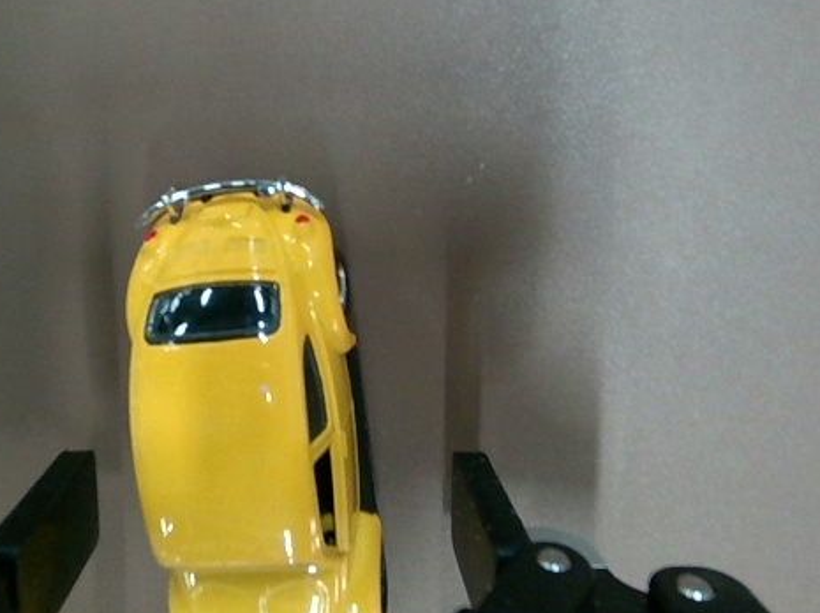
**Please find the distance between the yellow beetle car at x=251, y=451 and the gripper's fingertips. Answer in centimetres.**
4.8

